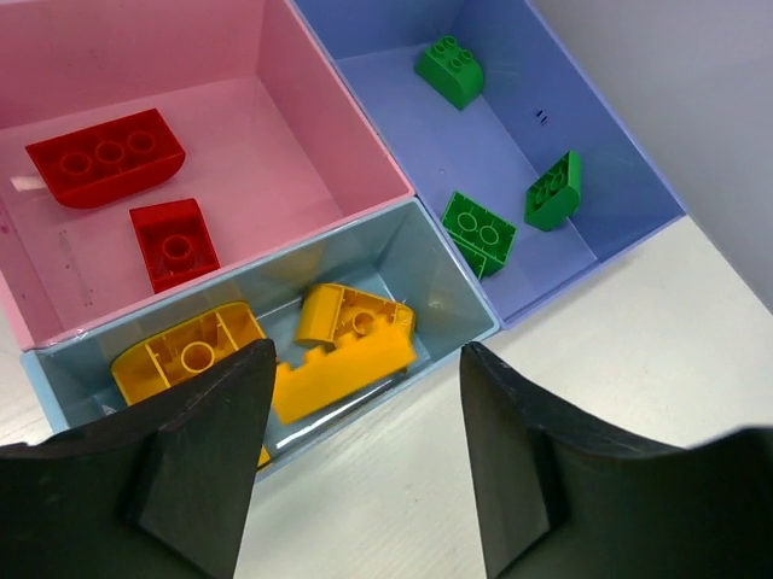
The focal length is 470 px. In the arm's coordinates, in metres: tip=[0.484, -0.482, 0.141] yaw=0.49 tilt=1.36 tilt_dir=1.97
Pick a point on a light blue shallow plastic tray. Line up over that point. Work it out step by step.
Light blue shallow plastic tray: pixel (390, 253)
Where the gripper would land: (317, 396)
Error right in the picture ≈ 0.037 m
Error up in the picture ≈ 0.084 m
Picture right, in the arm's axes = (cos(yaw), sin(yaw)) = (cos(0.49), sin(0.49)) = (0.882, 0.471)
Picture up, in the arm's axes = (-sin(yaw), cos(yaw)) = (-0.471, 0.882)
Move = error right × picture right + error up × picture up = 0.037 × (0.882, 0.471) + 0.084 × (-0.471, 0.882) = (-0.007, 0.092) m
New position = tip + move = (0.484, -0.482) + (-0.007, 0.092) = (0.477, -0.390) m
Distance to move = √((-0.007)² + 0.092²) = 0.092 m
Already lined up (within 0.02 m)? 0.092 ≥ 0.02, so no
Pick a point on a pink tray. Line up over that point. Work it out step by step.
Pink tray: pixel (288, 163)
Where the gripper would land: (317, 396)
Error right in the picture ≈ -0.021 m
Error up in the picture ≈ 0.148 m
Picture right, in the arm's axes = (cos(yaw), sin(yaw)) = (cos(0.49), sin(0.49)) = (0.882, 0.471)
Picture up, in the arm's axes = (-sin(yaw), cos(yaw)) = (-0.471, 0.882)
Move = error right × picture right + error up × picture up = -0.021 × (0.882, 0.471) + 0.148 × (-0.471, 0.882) = (-0.088, 0.121) m
New position = tip + move = (0.484, -0.482) + (-0.088, 0.121) = (0.396, -0.361) m
Distance to move = √((-0.088)² + 0.121²) = 0.150 m
Already lined up (within 0.02 m)? 0.150 ≥ 0.02, so no
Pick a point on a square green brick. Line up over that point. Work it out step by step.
Square green brick: pixel (478, 229)
Where the gripper would land: (317, 396)
Error right in the picture ≈ 0.100 m
Error up in the picture ≈ 0.120 m
Picture right, in the arm's axes = (cos(yaw), sin(yaw)) = (cos(0.49), sin(0.49)) = (0.882, 0.471)
Picture up, in the arm's axes = (-sin(yaw), cos(yaw)) = (-0.471, 0.882)
Move = error right × picture right + error up × picture up = 0.100 × (0.882, 0.471) + 0.120 × (-0.471, 0.882) = (0.032, 0.153) m
New position = tip + move = (0.484, -0.482) + (0.032, 0.153) = (0.516, -0.329) m
Distance to move = √(0.032² + 0.153²) = 0.156 m
Already lined up (within 0.02 m)? 0.156 ≥ 0.02, so no
